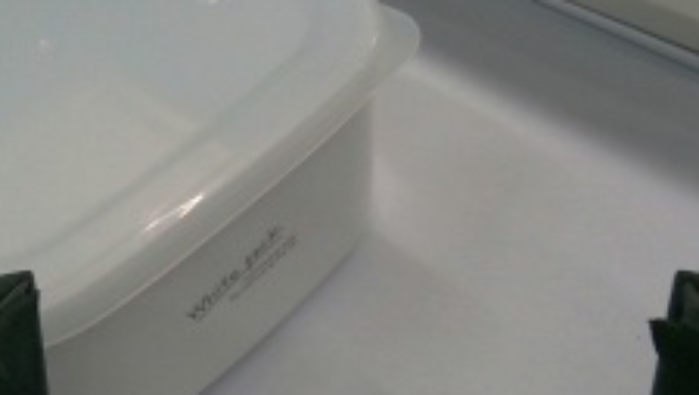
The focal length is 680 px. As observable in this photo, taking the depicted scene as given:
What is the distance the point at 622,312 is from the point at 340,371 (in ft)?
0.232

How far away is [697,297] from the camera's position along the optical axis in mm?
86

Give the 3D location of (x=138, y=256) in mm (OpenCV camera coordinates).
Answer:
(-36, 10, 113)

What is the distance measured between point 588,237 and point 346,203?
0.214ft

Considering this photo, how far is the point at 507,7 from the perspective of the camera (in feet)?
0.813

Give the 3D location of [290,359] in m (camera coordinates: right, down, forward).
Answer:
(-0.015, 0.040, 0.165)

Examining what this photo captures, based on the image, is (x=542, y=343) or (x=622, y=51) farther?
(x=622, y=51)

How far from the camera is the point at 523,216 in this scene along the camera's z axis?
190mm

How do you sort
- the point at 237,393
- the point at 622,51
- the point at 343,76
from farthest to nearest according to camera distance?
the point at 622,51 > the point at 237,393 > the point at 343,76

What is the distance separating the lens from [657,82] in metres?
0.219

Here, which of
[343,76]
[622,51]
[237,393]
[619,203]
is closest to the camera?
[343,76]

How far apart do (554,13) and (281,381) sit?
16.0cm

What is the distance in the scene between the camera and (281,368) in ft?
0.537

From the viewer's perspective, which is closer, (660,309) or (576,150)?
(660,309)

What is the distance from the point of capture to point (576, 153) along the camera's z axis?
0.203 meters

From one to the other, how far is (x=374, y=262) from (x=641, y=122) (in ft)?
0.302

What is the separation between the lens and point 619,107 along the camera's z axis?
0.214 meters

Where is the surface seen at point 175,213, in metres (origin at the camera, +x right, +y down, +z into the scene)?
(-0.031, 0.003, 0.117)

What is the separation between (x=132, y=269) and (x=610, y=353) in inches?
4.47

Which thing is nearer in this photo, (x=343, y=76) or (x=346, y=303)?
(x=343, y=76)

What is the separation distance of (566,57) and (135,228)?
165 mm

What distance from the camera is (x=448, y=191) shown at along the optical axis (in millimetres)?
197

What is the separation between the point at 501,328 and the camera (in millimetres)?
168
